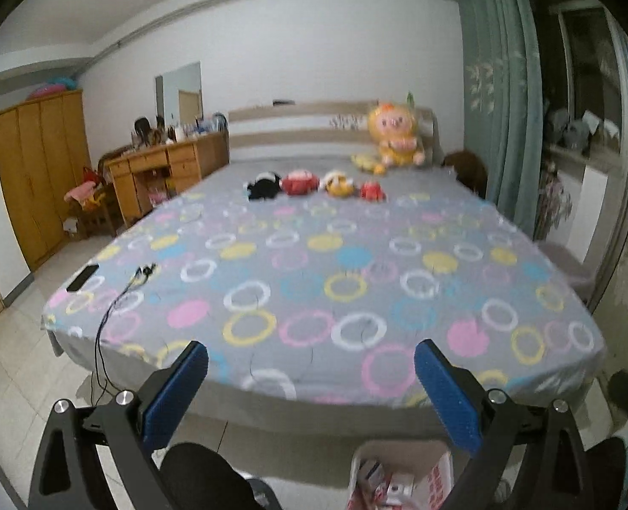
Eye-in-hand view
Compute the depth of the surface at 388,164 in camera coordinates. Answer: 171.5 cm
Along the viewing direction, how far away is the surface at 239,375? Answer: 40.5 cm
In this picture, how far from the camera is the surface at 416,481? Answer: 47.0 cm
